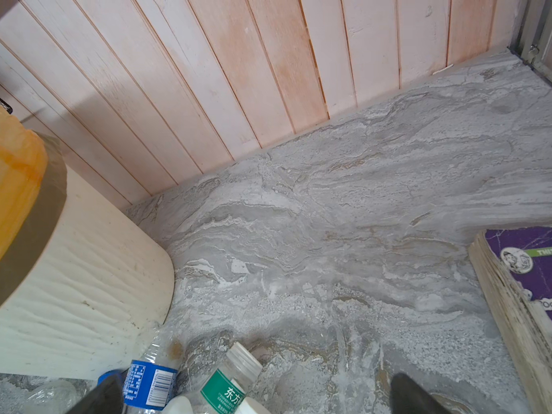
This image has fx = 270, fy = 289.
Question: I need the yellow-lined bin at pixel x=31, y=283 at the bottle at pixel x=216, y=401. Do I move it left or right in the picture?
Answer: right

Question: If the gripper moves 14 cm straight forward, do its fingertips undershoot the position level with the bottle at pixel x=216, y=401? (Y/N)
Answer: N

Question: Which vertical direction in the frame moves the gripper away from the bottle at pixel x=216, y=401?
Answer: up

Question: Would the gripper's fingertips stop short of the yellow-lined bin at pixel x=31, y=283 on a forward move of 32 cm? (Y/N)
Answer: N

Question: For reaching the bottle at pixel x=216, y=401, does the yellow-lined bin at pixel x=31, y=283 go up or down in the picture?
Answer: down

